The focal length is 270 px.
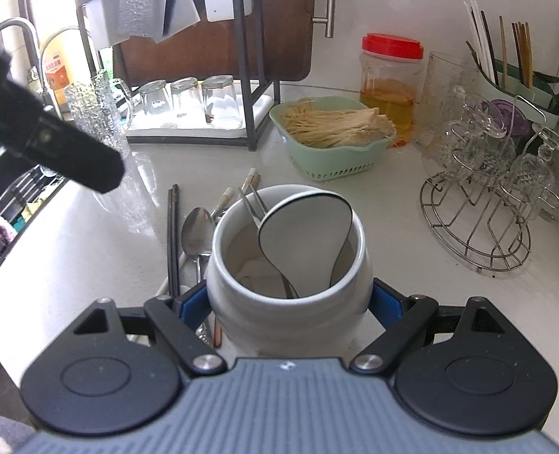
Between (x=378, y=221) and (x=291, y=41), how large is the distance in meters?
0.282

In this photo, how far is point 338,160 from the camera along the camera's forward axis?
28.7cm

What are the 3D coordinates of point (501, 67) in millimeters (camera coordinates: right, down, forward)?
(336, -238, 255)

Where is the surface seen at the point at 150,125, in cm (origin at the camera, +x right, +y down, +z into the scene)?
(-24.4, -18.7, 44.7)

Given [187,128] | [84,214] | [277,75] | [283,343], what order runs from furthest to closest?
[187,128] > [277,75] > [84,214] > [283,343]

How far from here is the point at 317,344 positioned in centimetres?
9.5

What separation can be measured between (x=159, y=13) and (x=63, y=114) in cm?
58.7

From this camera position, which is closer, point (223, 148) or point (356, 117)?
point (356, 117)

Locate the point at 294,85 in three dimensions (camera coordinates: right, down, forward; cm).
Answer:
(2.6, -26.9, 46.9)

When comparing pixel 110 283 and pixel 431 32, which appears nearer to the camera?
pixel 110 283

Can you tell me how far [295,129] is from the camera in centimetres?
31.9

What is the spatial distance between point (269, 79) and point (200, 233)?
10.35 inches

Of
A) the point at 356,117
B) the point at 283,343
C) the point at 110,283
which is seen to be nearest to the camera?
the point at 283,343

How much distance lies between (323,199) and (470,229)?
0.257 metres

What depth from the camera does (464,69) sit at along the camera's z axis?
0.897 ft

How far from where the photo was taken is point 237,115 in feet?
1.382

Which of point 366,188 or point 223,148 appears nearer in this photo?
point 366,188

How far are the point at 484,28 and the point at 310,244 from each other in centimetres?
36.5

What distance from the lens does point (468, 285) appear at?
21.9 cm

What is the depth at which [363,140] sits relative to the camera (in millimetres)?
269

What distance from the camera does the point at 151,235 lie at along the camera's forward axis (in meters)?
0.283

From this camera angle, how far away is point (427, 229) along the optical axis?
26.9cm

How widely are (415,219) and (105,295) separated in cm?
34.1
